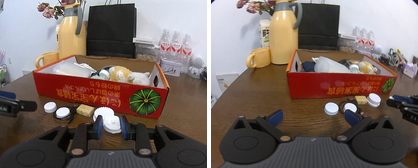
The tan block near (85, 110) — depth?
~22 cm
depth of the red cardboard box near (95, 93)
~23 cm
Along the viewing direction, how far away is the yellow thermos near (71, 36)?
~46 cm
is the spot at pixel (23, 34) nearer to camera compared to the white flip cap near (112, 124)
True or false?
false
